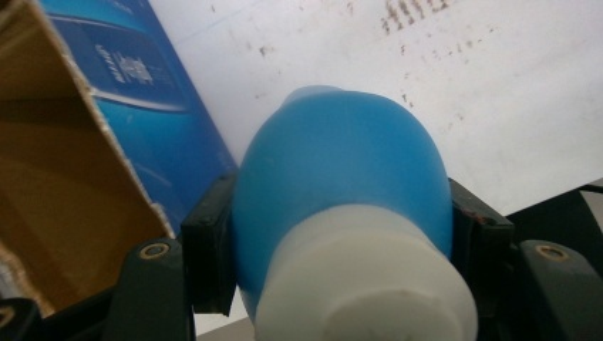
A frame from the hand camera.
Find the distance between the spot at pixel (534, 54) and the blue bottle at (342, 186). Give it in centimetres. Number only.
32.0
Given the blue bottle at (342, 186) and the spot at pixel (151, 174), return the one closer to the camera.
blue bottle at (342, 186)
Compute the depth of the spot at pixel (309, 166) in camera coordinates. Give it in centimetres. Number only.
7.4
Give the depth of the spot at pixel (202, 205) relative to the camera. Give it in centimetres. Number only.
8.3
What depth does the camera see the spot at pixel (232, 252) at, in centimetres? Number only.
8.3
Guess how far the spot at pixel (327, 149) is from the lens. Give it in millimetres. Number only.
75
